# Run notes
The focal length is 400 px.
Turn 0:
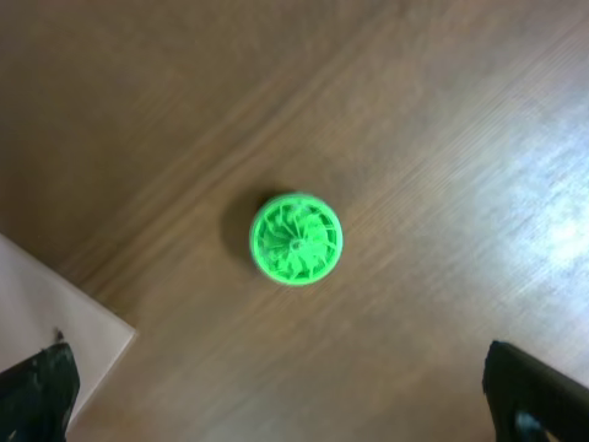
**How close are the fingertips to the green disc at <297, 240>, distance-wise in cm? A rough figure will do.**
12 cm

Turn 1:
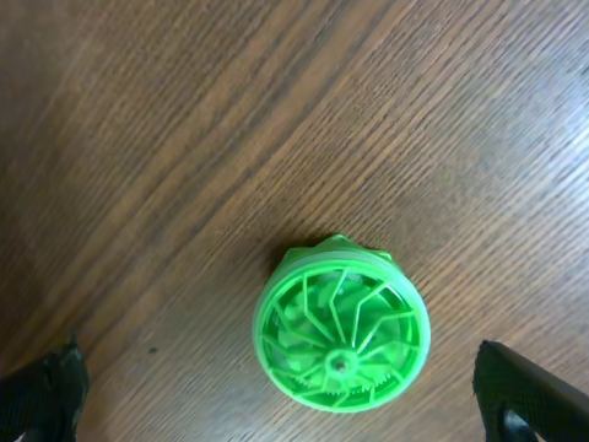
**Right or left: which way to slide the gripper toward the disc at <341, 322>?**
right

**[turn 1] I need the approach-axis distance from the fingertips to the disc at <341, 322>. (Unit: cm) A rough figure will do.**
2 cm

